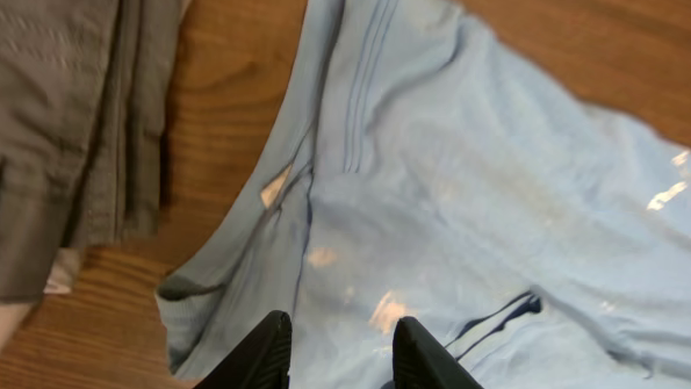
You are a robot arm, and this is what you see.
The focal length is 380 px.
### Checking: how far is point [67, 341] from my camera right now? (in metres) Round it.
0.21

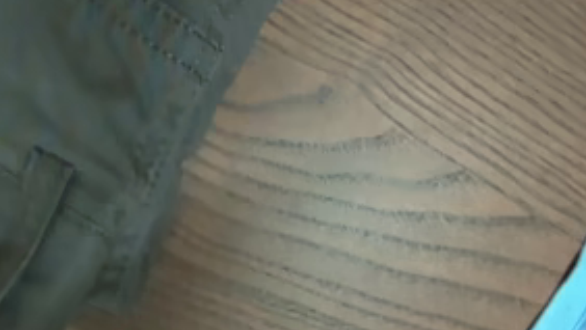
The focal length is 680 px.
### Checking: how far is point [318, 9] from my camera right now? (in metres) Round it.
0.25

